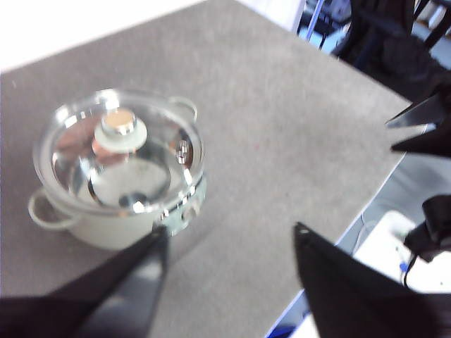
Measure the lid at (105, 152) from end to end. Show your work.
Real size ≈ 24.0 cm
Opposite edges: (34, 152), (202, 152)
Apparent size = 202 - 34 = 168 px
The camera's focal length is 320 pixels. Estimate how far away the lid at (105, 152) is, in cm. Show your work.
Distance from the camera = focal length × real size / apparent size = 320 × 24.0 / 168 = 45.7 cm
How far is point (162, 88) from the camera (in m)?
0.770
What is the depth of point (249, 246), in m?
0.565
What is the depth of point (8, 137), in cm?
62.6
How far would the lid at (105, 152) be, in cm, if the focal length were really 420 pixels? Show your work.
Distance from the camera = focal length × real size / apparent size = 420 × 24.0 / 168 = 60.0 cm
